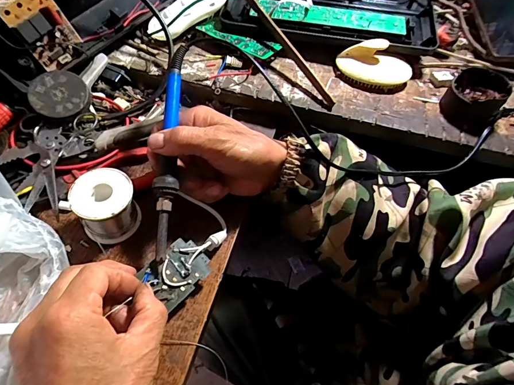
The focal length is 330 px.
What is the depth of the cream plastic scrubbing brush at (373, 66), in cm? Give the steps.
Edges: (335, 68), (412, 68)
True span across the view ≈ 9.5 cm
Span in pixels = 412 - 335 = 77 px
Depth = focal length × true span / span in pixels = 330 × 9.5 / 77 = 40.7 cm
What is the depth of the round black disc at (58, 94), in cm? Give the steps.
Edges: (26, 94), (91, 94)
True span across the view ≈ 6.8 cm
Span in pixels = 91 - 26 = 65 px
Depth = focal length × true span / span in pixels = 330 × 6.8 / 65 = 34.5 cm
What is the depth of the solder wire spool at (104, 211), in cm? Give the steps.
Edges: (105, 168), (105, 245)
True span across the view ≈ 7.1 cm
Span in pixels = 245 - 168 = 77 px
Depth = focal length × true span / span in pixels = 330 × 7.1 / 77 = 30.4 cm
